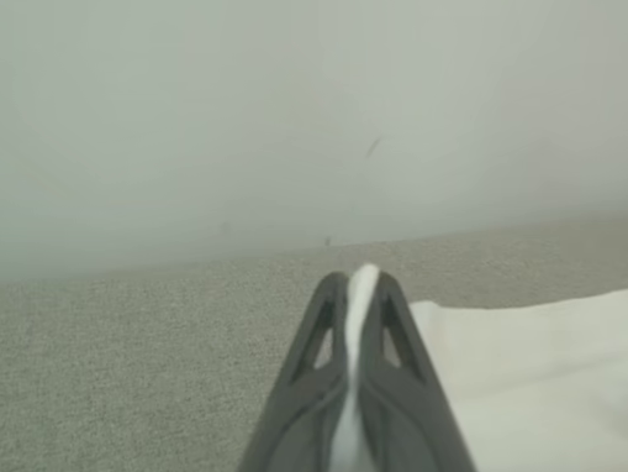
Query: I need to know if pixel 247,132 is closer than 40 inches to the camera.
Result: yes
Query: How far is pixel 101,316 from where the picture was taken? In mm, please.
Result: That's 291 millimeters.
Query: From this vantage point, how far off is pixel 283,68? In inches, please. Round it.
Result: About 17 inches.
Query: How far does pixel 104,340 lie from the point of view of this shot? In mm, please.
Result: I'd estimate 275 millimeters.
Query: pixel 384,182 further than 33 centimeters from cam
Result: yes
